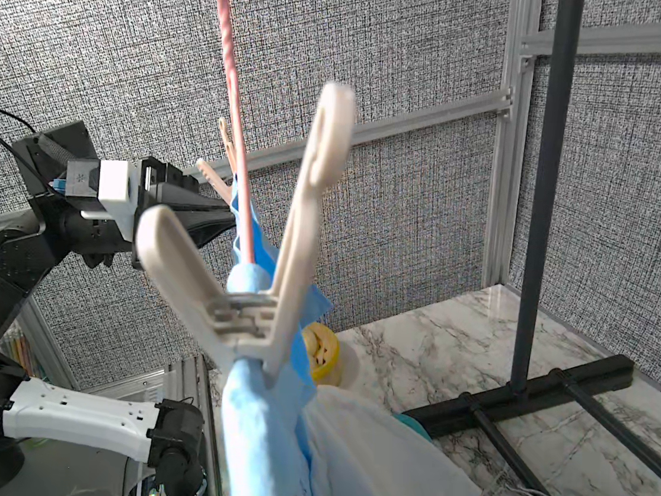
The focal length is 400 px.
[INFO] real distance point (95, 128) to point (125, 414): 0.452 m
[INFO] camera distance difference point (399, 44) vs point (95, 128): 0.145 m
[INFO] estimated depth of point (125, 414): 0.504 m
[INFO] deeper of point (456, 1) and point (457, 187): Point (457, 187)
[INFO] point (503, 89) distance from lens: 0.885 m
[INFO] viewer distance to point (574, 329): 0.882 m
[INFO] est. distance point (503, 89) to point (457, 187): 0.192 m
